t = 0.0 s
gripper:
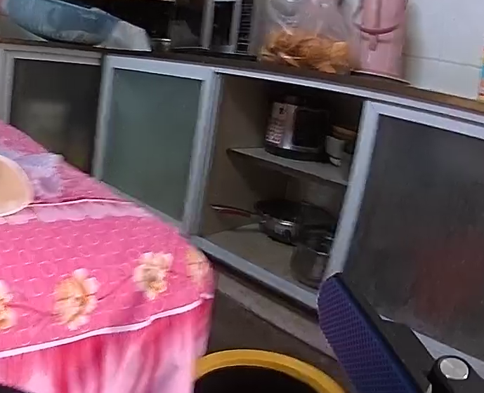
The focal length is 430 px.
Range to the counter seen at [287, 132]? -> 148.6 cm
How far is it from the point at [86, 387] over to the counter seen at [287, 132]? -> 122.7 cm
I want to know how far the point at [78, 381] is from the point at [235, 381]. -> 39.2 cm
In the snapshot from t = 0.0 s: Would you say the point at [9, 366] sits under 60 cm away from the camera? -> yes
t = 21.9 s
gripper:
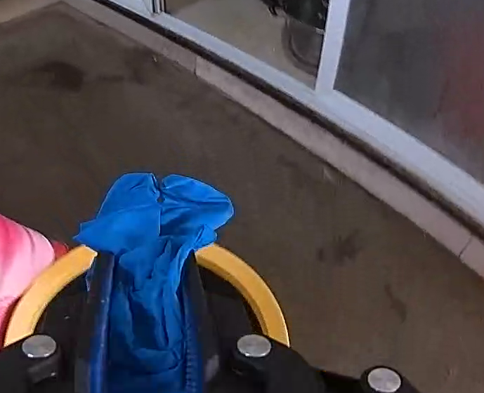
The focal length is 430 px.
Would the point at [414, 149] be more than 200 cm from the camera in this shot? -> no
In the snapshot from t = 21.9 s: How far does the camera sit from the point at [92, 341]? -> 8.4 cm
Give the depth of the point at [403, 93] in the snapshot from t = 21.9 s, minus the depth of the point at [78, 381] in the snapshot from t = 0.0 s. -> 36.3 cm
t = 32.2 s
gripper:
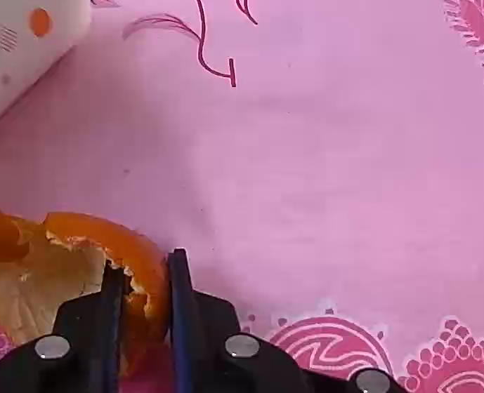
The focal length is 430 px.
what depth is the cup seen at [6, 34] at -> 13.2 cm
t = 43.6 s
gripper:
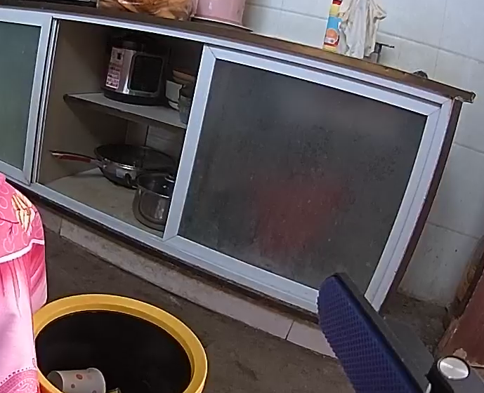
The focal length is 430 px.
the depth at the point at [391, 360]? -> 8.5 cm
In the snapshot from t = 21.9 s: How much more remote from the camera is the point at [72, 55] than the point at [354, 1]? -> 50.1 cm
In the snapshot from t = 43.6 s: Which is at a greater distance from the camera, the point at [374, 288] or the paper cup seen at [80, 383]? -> the point at [374, 288]
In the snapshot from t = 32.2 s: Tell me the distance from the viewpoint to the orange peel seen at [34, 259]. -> 10.7 cm
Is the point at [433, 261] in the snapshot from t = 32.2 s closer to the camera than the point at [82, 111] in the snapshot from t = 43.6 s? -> yes
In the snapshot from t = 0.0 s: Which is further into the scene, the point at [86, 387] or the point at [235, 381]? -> the point at [235, 381]
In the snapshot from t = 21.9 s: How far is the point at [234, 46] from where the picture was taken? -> 99.1 cm
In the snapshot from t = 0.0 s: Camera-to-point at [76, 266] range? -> 35.7 cm
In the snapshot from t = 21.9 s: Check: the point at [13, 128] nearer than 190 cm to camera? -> yes
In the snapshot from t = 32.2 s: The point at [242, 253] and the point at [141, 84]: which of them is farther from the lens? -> the point at [141, 84]
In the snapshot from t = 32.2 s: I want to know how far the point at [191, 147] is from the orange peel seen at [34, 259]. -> 7.5 cm
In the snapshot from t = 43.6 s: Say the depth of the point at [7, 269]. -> 37.8 cm
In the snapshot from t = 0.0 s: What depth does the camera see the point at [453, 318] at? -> 95.5 cm
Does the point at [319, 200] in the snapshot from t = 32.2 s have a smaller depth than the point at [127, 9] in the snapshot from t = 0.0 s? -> yes
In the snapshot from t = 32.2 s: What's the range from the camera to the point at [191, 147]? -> 16.1 cm
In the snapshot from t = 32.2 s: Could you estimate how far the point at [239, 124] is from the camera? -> 16.9 cm
